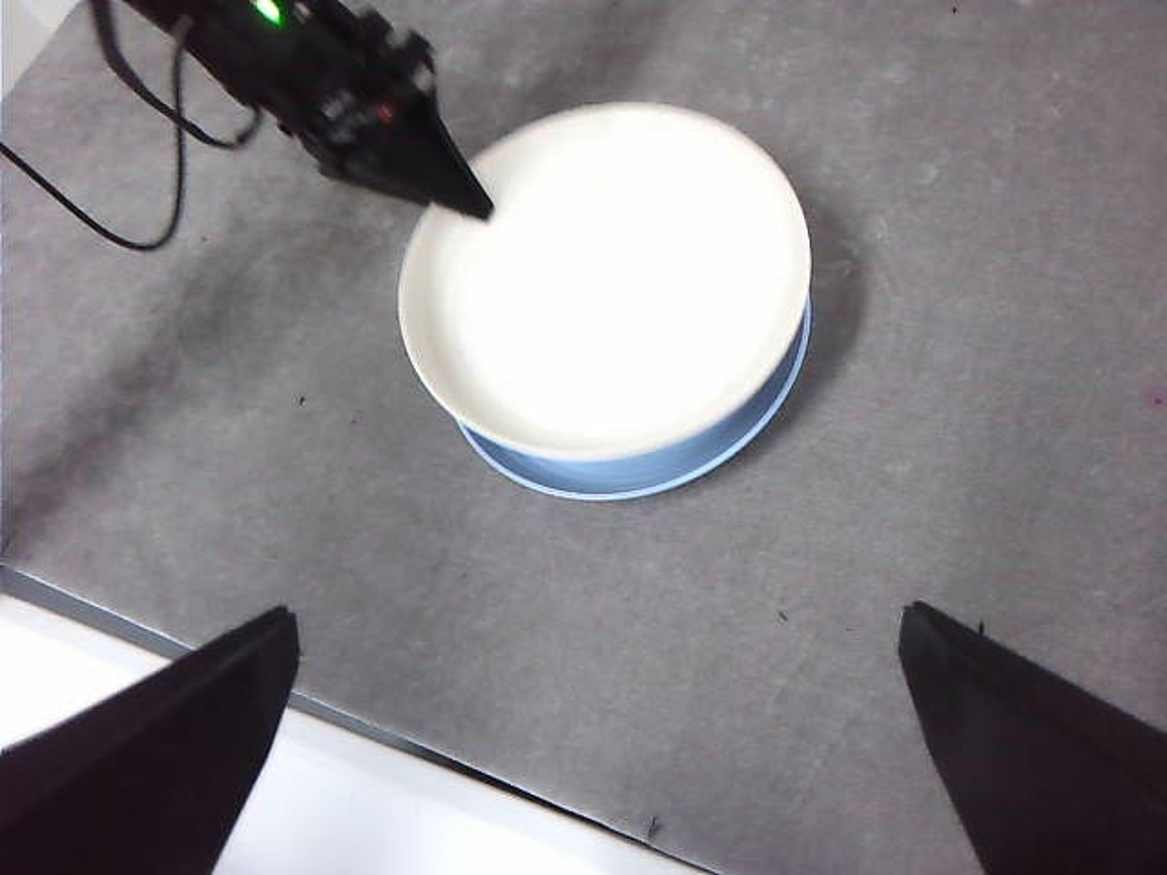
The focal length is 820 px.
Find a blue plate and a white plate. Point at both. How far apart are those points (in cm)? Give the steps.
Blue plate: pixel (642, 474), depth ~ 39.9 cm
White plate: pixel (602, 319), depth ~ 43.0 cm
Offset across the image ~ 8.2 cm
Depth offset = 43.0 - 39.9 = 3.1 cm
Straight-line distance = sqrt(offset across the image**2 + depth offset**2) = sqrt(8.2**2 + 3.1**2) = 8.8 cm
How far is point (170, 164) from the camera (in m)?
0.636
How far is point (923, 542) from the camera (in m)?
0.369
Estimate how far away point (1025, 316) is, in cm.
40.2
